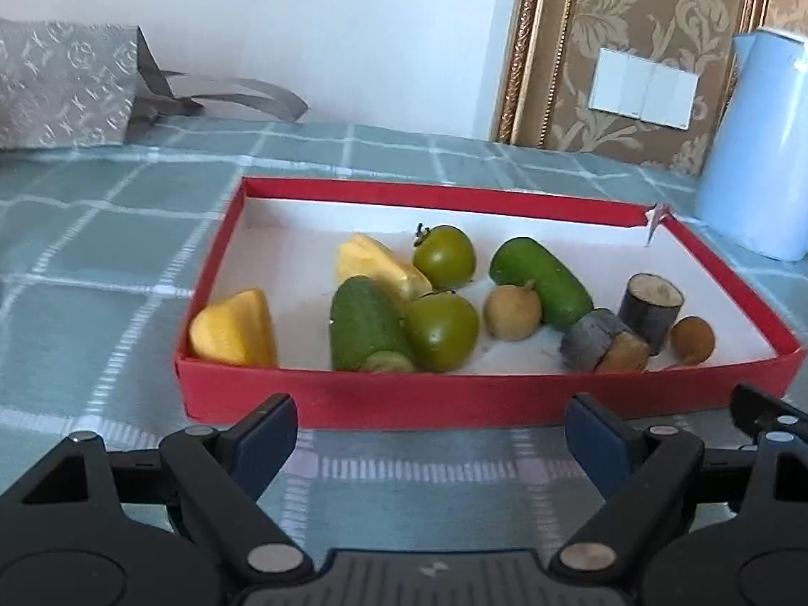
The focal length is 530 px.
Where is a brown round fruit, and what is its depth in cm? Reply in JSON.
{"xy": [511, 312], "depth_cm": 26.4}
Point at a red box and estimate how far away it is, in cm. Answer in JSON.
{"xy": [218, 392], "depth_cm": 18.2}
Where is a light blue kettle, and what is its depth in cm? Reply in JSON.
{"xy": [768, 177], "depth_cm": 46.1}
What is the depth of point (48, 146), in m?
0.402
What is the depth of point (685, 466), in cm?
8.1
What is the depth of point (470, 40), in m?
0.729
